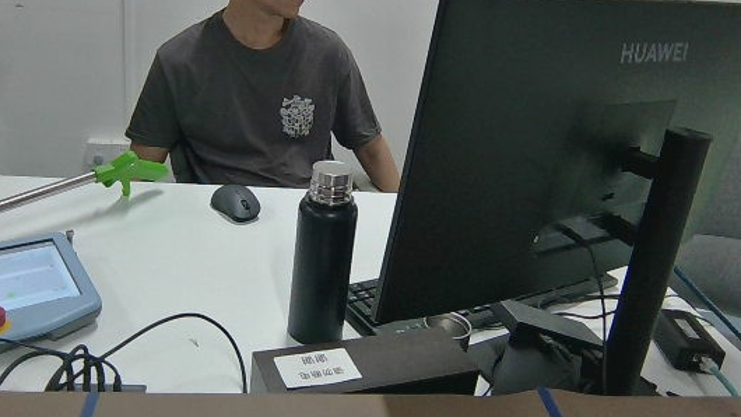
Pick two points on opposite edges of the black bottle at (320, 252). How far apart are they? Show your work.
Physical size ≈ 6.6 cm
Opposite edges: (296, 250), (351, 255)
Size in the image = √((351 − 296)² + (255 − 250)²) = 55 px
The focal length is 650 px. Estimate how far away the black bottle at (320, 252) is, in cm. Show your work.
Depth = focal length × physical size / size in the image = 650 × 6.6 / 55 = 78.0 cm
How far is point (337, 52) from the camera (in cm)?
146.5
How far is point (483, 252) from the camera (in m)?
0.64
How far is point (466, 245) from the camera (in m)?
0.62
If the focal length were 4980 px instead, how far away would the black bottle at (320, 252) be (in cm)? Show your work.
Depth = focal length × physical size / size in the image = 4980 × 6.6 / 55 = 597.6 cm
